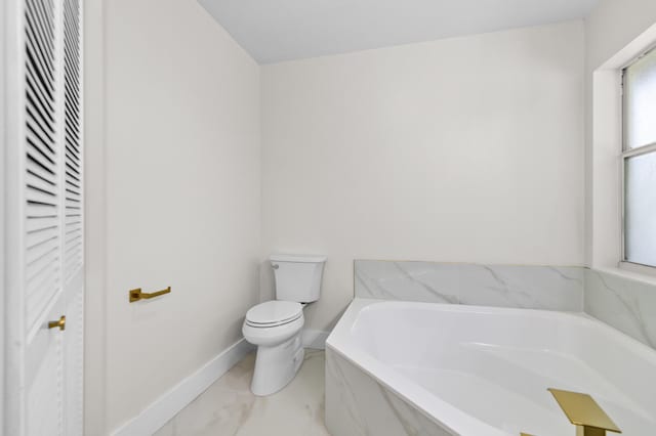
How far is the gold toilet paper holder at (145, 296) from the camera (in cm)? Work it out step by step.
Opposite edges: (128, 296), (171, 288)
Physical size ≈ 20.8 cm
Size in the image = sqrt((171 - 128)^2 + (296 - 288)^2) = 44 px
Focal length ≈ 290 px
Distance from the camera = focal length * physical size / size in the image = 290 * 20.8 / 44 = 137.1 cm
